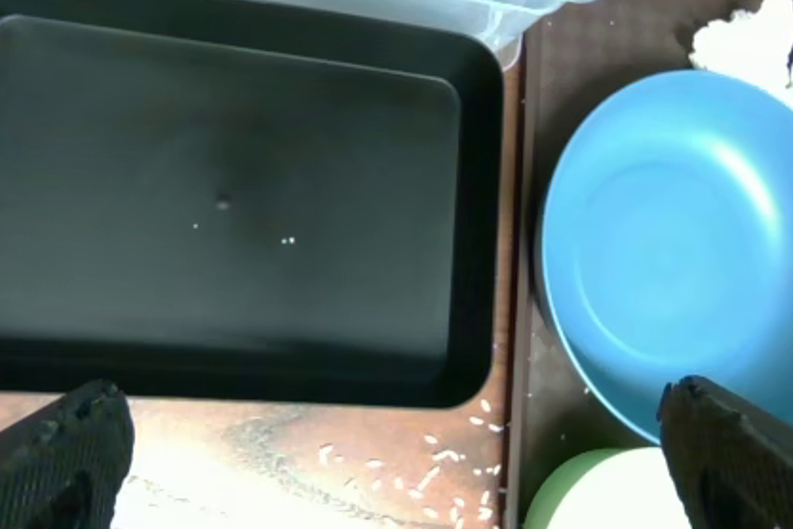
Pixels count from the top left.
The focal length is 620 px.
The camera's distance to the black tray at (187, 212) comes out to 31 cm.
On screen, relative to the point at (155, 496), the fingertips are higher.
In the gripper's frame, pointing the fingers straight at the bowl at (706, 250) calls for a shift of 19 cm to the right and 12 cm down.
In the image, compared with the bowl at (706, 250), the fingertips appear lower.
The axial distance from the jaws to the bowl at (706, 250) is 25 cm.
